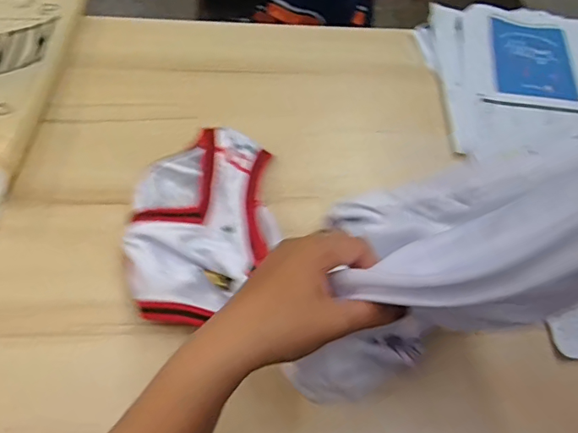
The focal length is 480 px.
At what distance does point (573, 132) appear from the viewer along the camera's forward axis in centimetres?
64.5

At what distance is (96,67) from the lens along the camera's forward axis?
640mm

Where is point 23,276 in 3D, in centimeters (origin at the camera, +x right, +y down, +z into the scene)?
(-27.5, 6.2, 49.7)

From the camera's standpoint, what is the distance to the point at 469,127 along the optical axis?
632 mm

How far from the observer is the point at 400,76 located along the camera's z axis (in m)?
0.676

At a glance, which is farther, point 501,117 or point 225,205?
point 501,117

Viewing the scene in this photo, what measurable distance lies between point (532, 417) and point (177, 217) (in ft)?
1.342

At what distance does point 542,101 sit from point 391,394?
18.14 inches

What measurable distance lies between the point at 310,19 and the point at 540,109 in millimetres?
616

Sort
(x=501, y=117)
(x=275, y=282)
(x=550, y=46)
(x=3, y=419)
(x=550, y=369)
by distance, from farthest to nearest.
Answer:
(x=550, y=46) > (x=501, y=117) > (x=550, y=369) > (x=3, y=419) > (x=275, y=282)

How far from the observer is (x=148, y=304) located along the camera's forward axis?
18.33 inches

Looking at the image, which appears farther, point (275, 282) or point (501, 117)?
point (501, 117)

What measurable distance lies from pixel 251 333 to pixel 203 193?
0.990ft

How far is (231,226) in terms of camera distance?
1.745 feet

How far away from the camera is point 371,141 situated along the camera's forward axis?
645 mm

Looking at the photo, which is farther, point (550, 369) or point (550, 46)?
point (550, 46)

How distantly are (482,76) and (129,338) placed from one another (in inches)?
22.50

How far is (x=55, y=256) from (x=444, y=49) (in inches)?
23.07

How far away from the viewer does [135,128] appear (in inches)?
24.34

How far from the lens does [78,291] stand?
1.629 feet

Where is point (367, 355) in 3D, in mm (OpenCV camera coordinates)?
(57, 101, 350)

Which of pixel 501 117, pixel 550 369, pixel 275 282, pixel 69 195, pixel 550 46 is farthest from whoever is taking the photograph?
pixel 550 46

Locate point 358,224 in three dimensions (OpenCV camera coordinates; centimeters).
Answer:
(7.4, 0.8, 50.7)
